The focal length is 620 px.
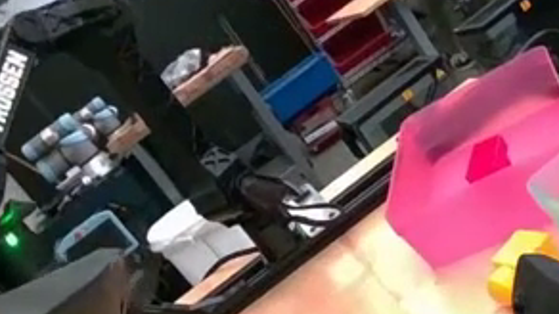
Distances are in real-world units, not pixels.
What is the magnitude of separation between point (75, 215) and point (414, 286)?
2.318 m

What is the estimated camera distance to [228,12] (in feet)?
14.922

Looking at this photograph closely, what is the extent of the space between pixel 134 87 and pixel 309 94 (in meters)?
3.461

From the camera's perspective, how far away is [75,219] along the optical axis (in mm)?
2663

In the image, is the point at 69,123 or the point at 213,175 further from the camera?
the point at 69,123

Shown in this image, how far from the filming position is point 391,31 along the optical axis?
3.972 meters

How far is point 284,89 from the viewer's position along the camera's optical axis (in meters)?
4.083

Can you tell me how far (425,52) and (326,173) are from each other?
915 millimetres

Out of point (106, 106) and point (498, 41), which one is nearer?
point (498, 41)

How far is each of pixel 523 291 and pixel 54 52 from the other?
65.2cm

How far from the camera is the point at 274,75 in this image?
4.602m

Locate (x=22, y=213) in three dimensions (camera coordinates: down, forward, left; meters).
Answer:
(0.053, 0.580, 0.244)

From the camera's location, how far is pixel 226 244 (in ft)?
7.776

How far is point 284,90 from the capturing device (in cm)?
408.6

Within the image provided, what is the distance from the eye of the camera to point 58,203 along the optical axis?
107.25 inches

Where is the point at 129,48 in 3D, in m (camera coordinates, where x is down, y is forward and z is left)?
(-0.125, 0.715, 0.174)

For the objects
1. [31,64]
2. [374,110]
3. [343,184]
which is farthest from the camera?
[374,110]

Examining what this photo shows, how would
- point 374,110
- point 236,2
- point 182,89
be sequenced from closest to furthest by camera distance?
1. point 374,110
2. point 182,89
3. point 236,2

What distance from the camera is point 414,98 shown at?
99.31 inches

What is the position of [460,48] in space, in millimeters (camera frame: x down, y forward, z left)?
(-523, 3015, -873)

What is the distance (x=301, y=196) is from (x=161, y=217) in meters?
1.946

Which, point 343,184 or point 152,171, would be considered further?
point 152,171

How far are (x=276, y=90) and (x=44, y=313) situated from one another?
158.09 inches
